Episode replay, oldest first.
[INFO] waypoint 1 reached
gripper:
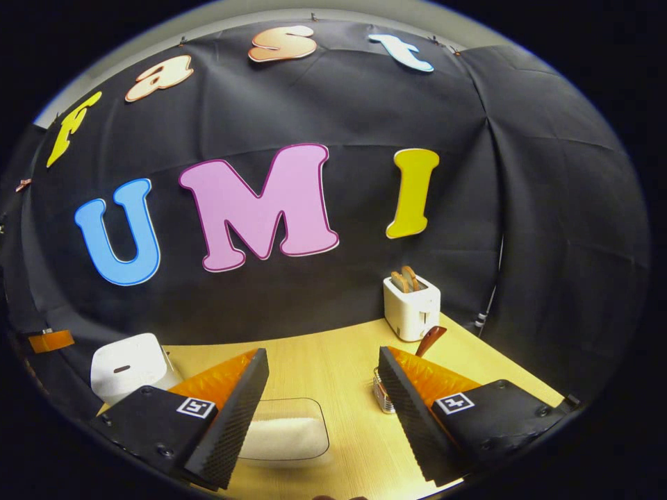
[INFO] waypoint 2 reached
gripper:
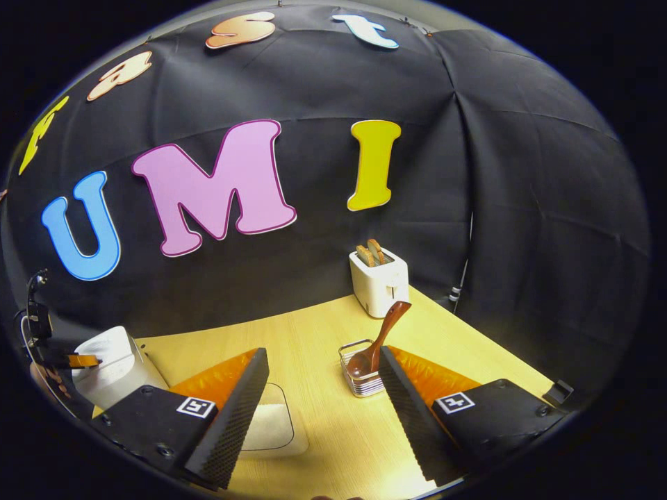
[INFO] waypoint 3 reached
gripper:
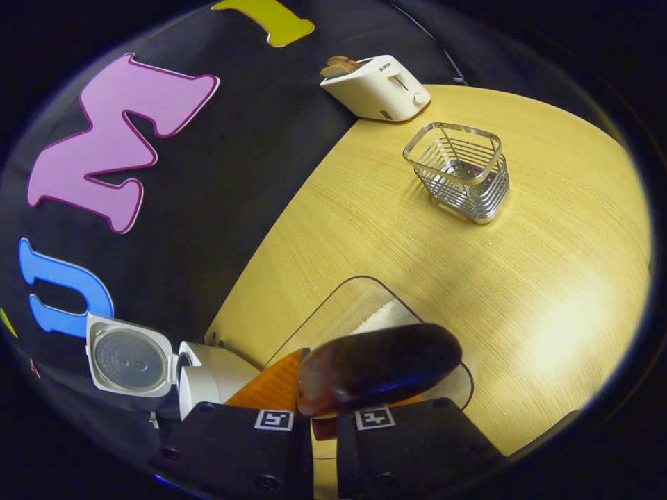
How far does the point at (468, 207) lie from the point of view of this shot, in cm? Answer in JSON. {"answer_cm": 23}
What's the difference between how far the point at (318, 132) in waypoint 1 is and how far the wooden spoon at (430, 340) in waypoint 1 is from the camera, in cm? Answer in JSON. {"answer_cm": 9}
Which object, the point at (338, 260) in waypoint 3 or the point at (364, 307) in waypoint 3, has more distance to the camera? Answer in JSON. {"answer": "point at (338, 260) in waypoint 3"}
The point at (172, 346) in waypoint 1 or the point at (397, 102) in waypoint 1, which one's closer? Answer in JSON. {"answer": "point at (397, 102) in waypoint 1"}
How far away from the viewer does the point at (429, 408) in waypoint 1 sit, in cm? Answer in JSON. {"answer_cm": 6}
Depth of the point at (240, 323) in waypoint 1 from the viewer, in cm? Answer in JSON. {"answer_cm": 63}
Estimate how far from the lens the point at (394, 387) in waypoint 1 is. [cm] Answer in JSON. {"answer_cm": 10}
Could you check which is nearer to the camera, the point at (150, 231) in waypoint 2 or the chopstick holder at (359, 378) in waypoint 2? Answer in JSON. {"answer": "chopstick holder at (359, 378) in waypoint 2"}
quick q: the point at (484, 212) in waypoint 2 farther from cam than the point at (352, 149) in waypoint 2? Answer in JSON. {"answer": true}
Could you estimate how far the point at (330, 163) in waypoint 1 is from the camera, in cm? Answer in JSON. {"answer_cm": 52}
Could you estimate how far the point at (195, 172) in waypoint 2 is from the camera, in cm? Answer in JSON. {"answer_cm": 41}
